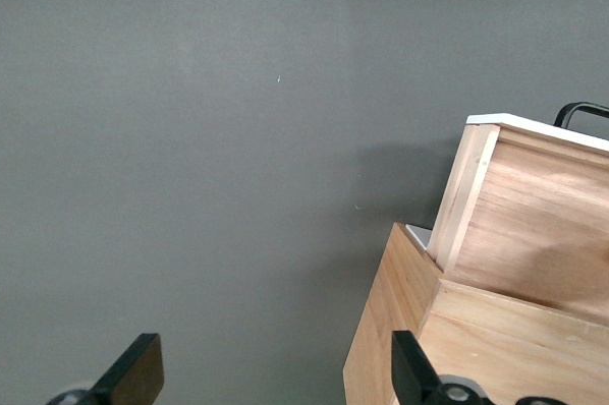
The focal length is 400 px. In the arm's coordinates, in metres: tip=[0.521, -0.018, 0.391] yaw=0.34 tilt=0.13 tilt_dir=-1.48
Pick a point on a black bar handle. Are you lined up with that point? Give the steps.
Black bar handle: pixel (591, 108)
Spot straight below the gripper: (305, 192)
Error right in the picture ≈ 0.288 m
Error up in the picture ≈ 0.105 m
Picture right, in the arm's axes = (cos(yaw), sin(yaw)) = (cos(0.34), sin(0.34)) = (0.943, 0.333)
Picture up, in the arm's axes = (-sin(yaw), cos(yaw)) = (-0.333, 0.943)
Move = error right × picture right + error up × picture up = 0.288 × (0.943, 0.333) + 0.105 × (-0.333, 0.943) = (0.237, 0.195) m
Goal = tip + move = (0.521, -0.018) + (0.237, 0.195) = (0.758, 0.177) m
Length of the move = √(0.237² + 0.195²) = 0.307 m
Lined up (within 0.02 m)? 0.307 ≥ 0.02, so no
